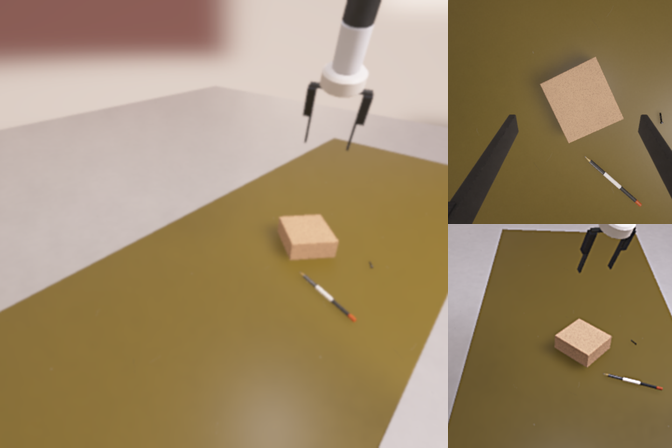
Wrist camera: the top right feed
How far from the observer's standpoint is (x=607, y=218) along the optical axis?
360 mm

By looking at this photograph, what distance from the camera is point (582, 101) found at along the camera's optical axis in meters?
0.30

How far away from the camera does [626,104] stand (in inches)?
12.88

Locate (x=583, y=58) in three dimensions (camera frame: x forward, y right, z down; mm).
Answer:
(330, 42, -95)

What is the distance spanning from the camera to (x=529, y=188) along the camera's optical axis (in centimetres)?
37.9

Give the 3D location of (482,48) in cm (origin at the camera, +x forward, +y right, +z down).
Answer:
(36.0, -14.0, -11.6)

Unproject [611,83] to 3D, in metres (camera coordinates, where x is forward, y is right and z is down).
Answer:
(0.327, 0.092, -0.050)

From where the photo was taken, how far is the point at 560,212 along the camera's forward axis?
375mm

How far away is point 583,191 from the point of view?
36.1 centimetres

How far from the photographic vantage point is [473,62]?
14.41 inches

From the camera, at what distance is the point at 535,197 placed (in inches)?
14.93

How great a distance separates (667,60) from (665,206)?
0.27 metres

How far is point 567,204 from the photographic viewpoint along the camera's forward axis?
0.37 m

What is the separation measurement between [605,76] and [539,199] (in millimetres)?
269
